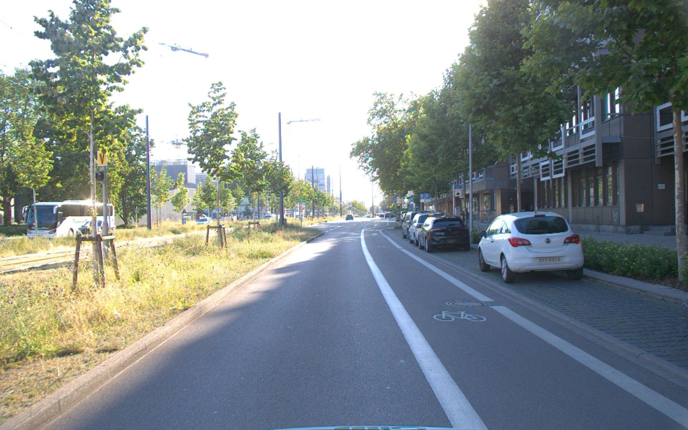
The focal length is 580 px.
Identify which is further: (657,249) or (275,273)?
(275,273)

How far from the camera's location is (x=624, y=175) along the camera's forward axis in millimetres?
27274

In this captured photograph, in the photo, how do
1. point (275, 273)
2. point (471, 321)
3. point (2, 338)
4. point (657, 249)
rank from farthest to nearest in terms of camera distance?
point (275, 273)
point (657, 249)
point (471, 321)
point (2, 338)

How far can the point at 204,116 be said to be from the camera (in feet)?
70.7

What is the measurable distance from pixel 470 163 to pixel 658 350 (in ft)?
71.5

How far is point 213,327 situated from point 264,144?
25.0 meters

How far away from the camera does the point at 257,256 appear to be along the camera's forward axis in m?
19.6

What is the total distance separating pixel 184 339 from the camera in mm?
7371

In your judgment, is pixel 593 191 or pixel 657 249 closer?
pixel 657 249

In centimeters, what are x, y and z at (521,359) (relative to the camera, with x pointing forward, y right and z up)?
(639, 189, -156)

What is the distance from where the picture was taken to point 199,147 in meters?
21.2

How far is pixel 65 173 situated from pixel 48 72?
6290 cm

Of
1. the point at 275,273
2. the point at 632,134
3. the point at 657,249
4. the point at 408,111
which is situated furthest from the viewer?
the point at 408,111

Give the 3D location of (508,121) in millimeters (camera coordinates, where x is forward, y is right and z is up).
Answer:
(21114, 5808, 3128)

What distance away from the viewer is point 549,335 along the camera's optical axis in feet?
25.0

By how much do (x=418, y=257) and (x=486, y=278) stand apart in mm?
7644

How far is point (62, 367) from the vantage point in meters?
5.36

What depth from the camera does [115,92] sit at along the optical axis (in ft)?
36.3

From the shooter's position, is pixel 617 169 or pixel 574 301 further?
pixel 617 169

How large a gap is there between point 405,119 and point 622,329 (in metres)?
71.4

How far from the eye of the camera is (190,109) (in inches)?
845

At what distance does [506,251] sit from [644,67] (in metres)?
4.58

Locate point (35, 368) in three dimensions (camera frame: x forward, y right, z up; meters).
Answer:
(5.72, -3.10, -1.48)
